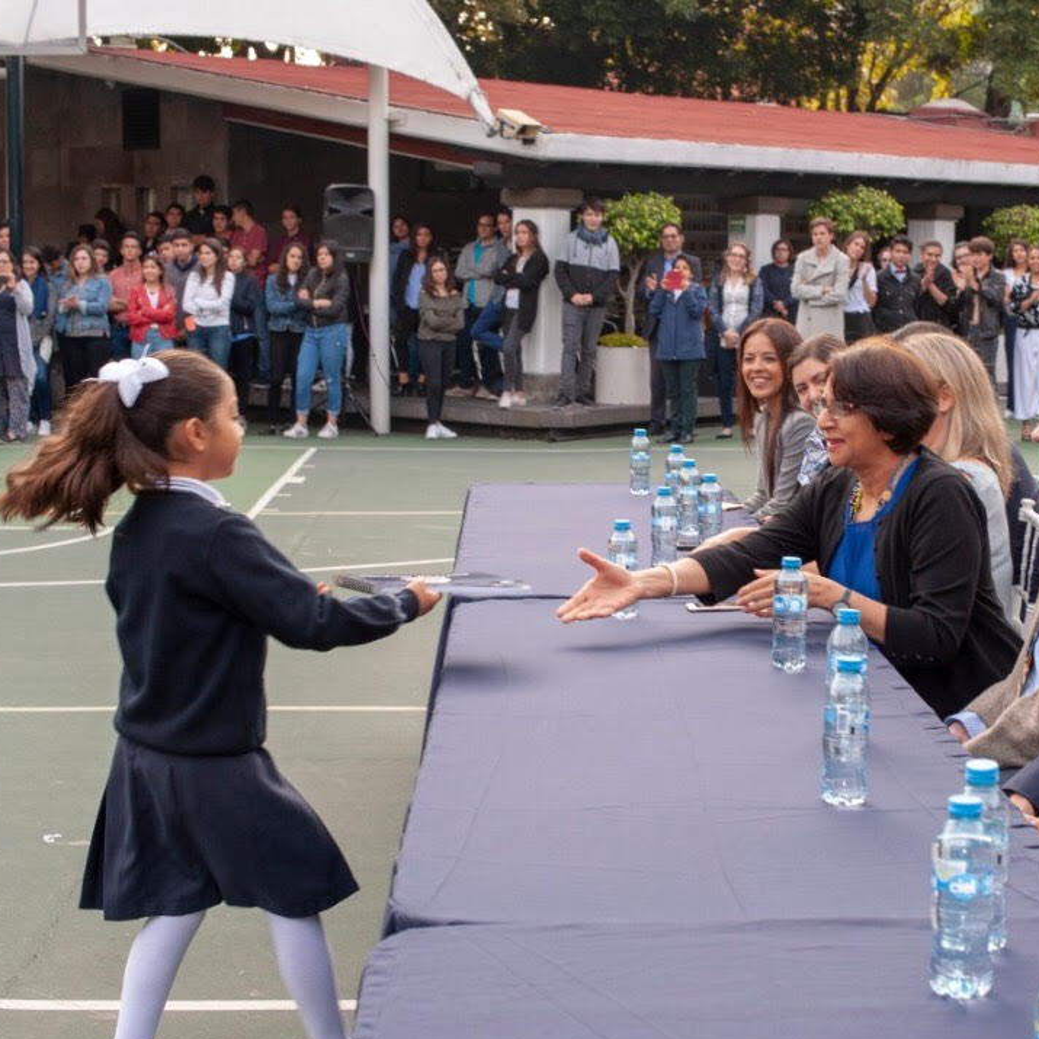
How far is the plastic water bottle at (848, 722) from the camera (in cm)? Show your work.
Edge pixels: (847, 654), (843, 809)
Physical size ≈ 29.0 cm
Size in the image = √((847 − 843)² + (809 − 654)²) = 155 px
Focal length ≈ 2030 px
Depth = focal length × physical size ÷ size in the image = 2030 × 29.0 ÷ 155 = 379.8 cm
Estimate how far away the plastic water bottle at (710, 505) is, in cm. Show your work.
Edge pixels: (710, 473), (710, 539)
Physical size ≈ 24.2 cm
Size in the image = 539 − 473 = 66 px
Depth = focal length × physical size ÷ size in the image = 2030 × 24.2 ÷ 66 = 744.3 cm
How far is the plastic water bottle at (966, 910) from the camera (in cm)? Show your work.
Edge pixels: (963, 794), (961, 1002)
Physical size ≈ 29.4 cm
Size in the image = √((963 − 961)² + (1002 − 794)²) = 208 px
Depth = focal length × physical size ÷ size in the image = 2030 × 29.4 ÷ 208 = 286.9 cm
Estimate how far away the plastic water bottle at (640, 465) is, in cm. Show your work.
Edge pixels: (641, 427), (640, 495)
Physical size ≈ 28.8 cm
Size in the image = √((641 − 640)² + (495 − 427)²) = 68 px
Depth = focal length × physical size ÷ size in the image = 2030 × 28.8 ÷ 68 = 859.8 cm
